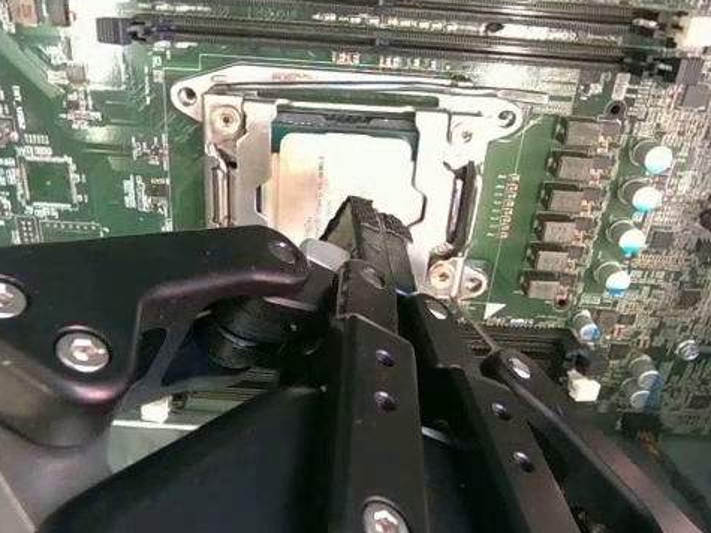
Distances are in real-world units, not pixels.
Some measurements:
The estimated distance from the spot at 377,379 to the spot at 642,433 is 18.3cm.
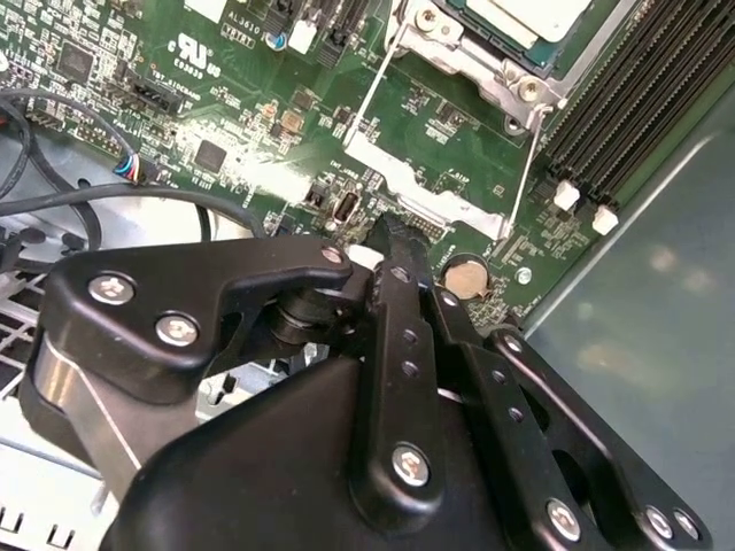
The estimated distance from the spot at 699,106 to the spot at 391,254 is 14.1cm.
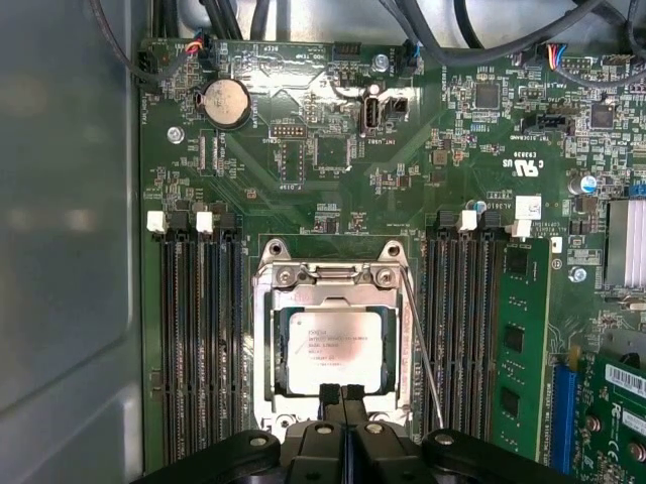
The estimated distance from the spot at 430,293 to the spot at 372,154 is 7.2cm.
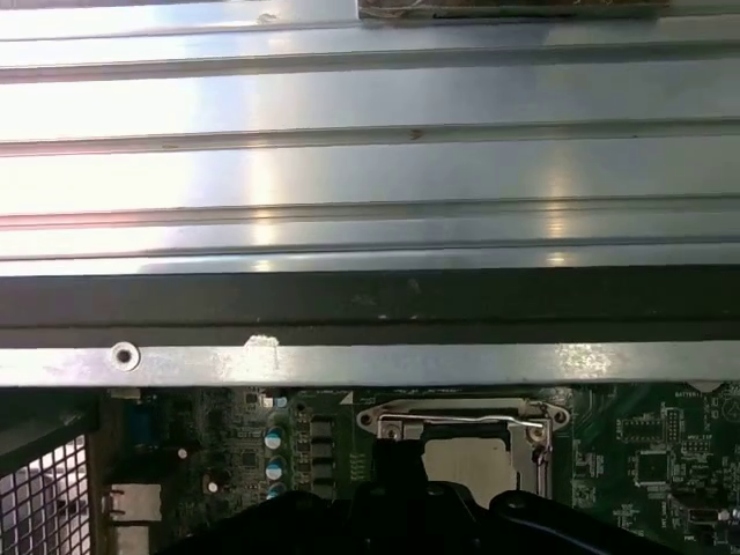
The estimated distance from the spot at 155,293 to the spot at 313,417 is 16.3cm.
